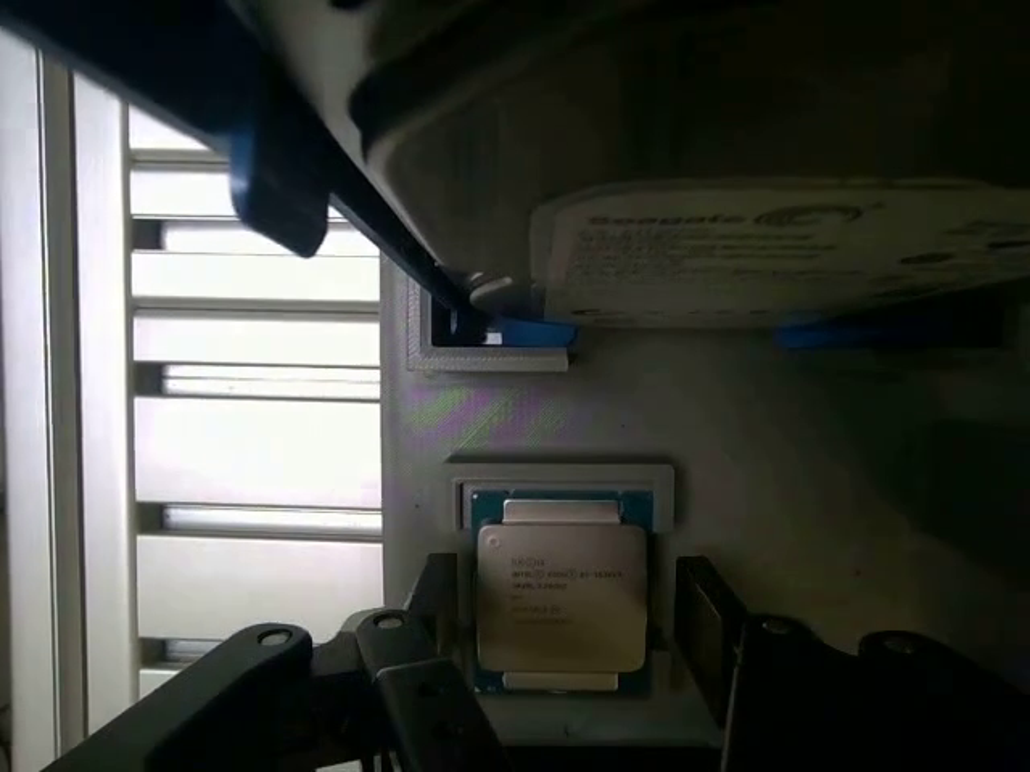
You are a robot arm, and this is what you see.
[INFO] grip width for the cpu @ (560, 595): 0.043m
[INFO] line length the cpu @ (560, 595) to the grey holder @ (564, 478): 0.028m
